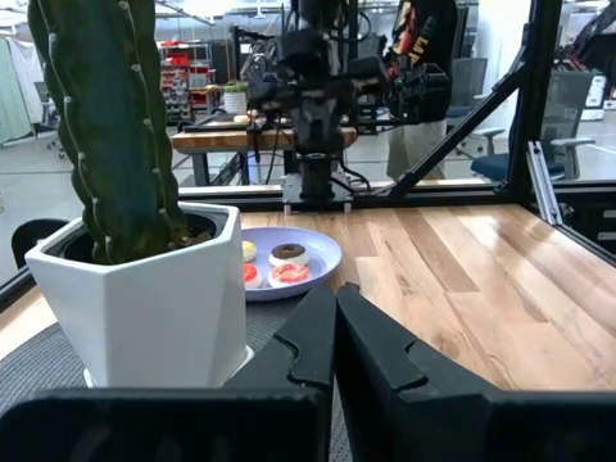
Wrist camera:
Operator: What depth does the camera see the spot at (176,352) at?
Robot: 26.9 cm
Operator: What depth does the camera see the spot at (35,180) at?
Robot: 381.0 cm
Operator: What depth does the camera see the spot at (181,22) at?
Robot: 377.0 cm
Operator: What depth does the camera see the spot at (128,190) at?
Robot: 25.8 cm
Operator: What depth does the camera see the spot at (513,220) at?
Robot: 67.7 cm
